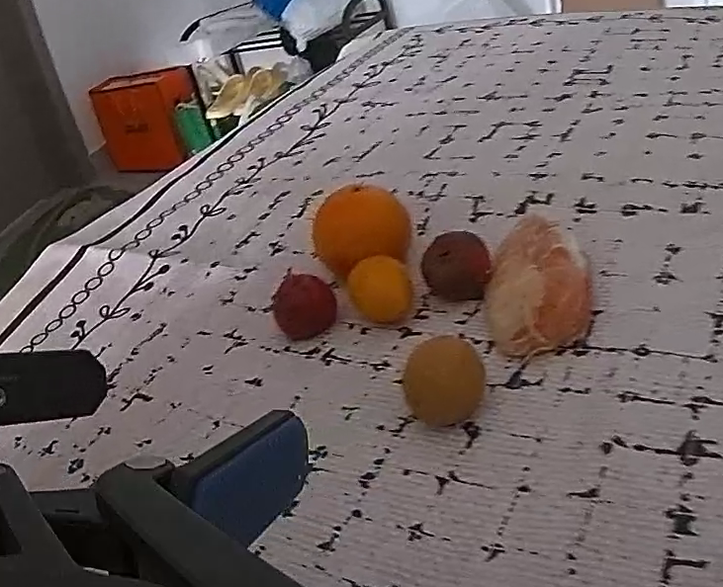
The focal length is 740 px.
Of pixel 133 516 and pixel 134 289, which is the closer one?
pixel 133 516

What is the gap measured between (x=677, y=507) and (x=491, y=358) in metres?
0.088

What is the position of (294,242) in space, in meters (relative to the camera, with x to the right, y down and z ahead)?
(-0.032, -0.023, 0.344)

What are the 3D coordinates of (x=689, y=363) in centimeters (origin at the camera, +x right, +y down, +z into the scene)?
(10.1, 2.3, 21.4)

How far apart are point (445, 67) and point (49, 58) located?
257.7 cm

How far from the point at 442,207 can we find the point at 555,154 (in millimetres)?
61

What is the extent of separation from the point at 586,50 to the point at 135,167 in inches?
95.63

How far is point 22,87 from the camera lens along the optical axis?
8.254ft

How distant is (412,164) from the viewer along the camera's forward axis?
1.228ft

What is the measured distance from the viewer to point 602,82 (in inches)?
15.97

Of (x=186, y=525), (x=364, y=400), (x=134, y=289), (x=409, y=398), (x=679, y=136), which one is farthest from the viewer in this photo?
(x=134, y=289)

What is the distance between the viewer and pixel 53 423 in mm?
281

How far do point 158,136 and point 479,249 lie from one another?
2.394 m

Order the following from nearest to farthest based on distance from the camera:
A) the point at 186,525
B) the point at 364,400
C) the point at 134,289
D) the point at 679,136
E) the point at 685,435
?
the point at 186,525 < the point at 685,435 < the point at 364,400 < the point at 679,136 < the point at 134,289

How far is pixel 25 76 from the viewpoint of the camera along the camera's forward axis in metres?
2.515

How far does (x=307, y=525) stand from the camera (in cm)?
21.1

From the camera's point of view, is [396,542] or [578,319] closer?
[396,542]

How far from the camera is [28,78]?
252.9cm

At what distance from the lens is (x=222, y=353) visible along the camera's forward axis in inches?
11.47

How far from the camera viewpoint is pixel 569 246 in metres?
0.253

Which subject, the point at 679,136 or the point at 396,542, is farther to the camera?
the point at 679,136

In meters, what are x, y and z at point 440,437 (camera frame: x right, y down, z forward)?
(0.023, 0.044, 0.225)

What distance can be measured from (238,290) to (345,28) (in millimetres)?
1648
